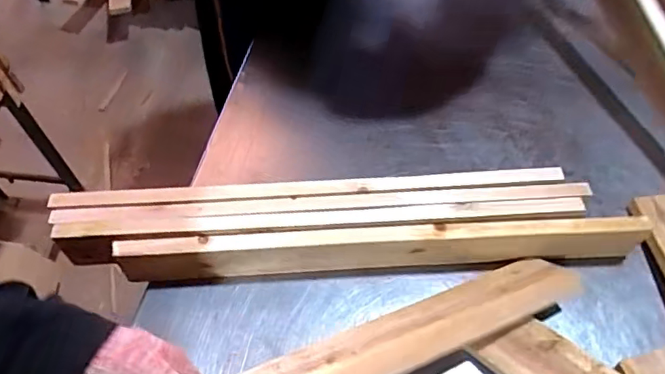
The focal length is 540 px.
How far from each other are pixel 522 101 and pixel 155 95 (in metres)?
1.284

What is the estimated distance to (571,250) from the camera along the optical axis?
20.25 inches

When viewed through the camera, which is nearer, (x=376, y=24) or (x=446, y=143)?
(x=446, y=143)

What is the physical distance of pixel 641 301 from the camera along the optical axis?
516 mm

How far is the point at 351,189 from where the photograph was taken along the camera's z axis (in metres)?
0.517

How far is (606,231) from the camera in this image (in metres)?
0.490

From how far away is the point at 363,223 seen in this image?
0.498m

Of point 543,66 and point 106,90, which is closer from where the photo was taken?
point 543,66

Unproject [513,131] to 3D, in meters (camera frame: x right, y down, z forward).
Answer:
(0.208, -0.064, 0.625)

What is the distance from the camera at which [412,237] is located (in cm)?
49.0

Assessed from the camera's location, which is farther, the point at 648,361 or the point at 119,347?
the point at 648,361

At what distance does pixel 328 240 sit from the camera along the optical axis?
1.599 feet

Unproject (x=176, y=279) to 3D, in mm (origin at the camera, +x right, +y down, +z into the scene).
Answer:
(-151, 90, 528)

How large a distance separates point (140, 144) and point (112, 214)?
1171 mm

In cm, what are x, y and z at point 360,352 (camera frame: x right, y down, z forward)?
(2.1, 12.6, 41.3)

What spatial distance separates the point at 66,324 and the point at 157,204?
16.3 centimetres

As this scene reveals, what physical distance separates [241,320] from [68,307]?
172 millimetres

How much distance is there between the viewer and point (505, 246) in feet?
1.662

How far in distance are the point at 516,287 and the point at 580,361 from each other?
76mm

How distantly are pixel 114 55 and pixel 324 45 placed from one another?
1.224m

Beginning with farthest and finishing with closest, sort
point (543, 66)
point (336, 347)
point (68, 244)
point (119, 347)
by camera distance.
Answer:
point (543, 66) > point (68, 244) > point (336, 347) > point (119, 347)

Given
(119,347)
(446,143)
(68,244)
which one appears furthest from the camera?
(446,143)

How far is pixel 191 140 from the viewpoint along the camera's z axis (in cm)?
155.7
